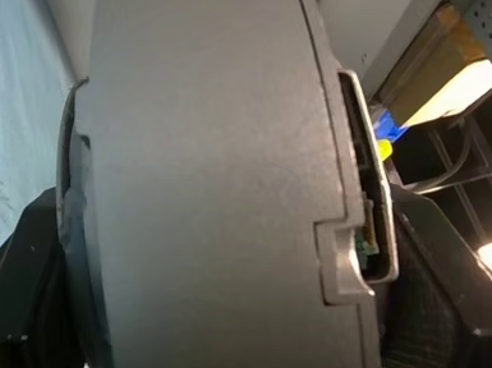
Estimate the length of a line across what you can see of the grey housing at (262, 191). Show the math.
Real size ≈ 4.9 cm
Edges: (58, 191), (389, 191)
Apparent size = 389 - 58 = 331 px
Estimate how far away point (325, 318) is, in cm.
6.1
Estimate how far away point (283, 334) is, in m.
0.061
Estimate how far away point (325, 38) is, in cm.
7.0
